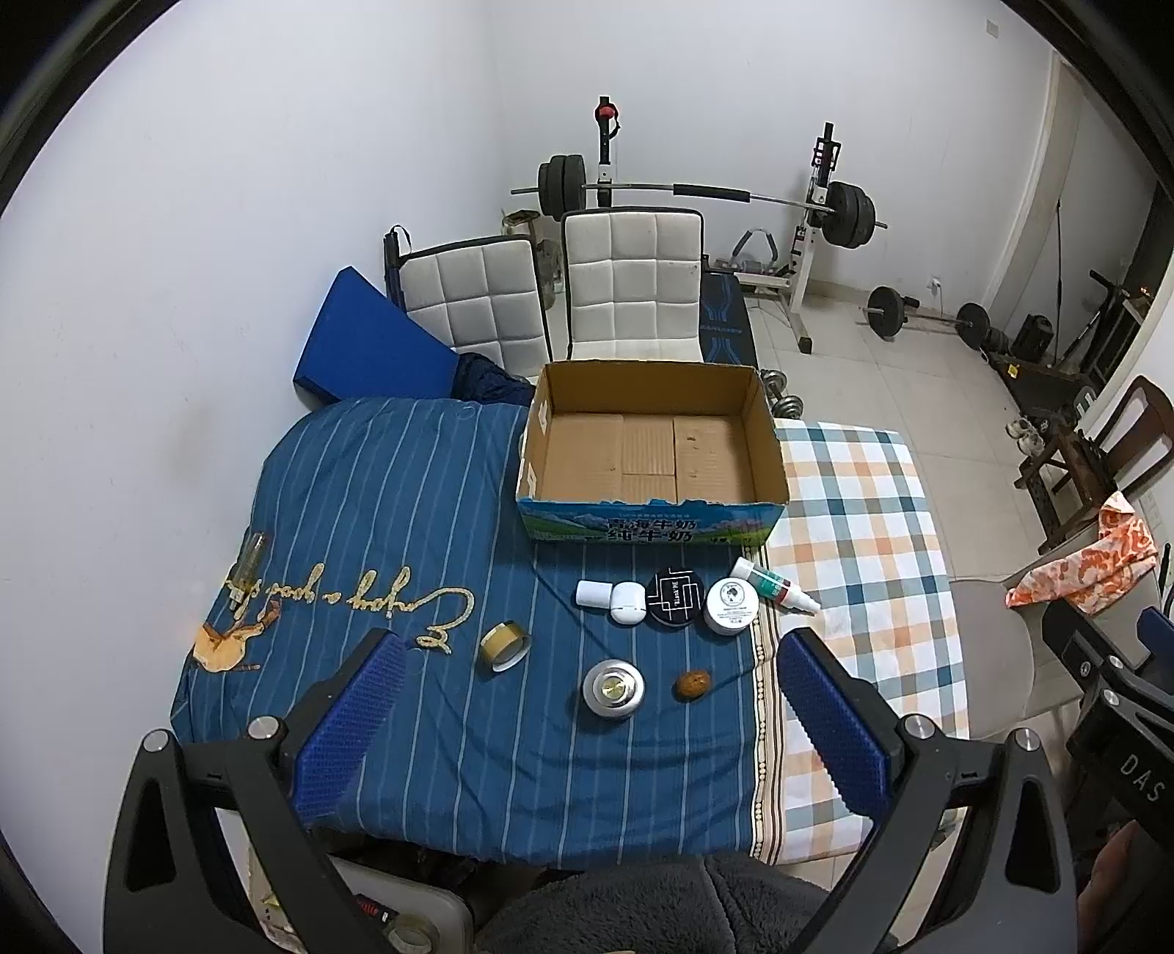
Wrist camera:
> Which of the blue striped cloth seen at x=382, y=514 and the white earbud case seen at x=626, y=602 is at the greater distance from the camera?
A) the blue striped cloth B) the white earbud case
A
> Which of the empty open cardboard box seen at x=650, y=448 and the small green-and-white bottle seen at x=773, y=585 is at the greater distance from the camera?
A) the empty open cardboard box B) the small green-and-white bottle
A
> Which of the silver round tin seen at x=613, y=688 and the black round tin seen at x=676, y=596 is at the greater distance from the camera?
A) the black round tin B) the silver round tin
A
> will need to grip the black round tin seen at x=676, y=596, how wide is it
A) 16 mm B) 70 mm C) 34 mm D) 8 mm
B
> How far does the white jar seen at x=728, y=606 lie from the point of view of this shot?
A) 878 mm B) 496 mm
B
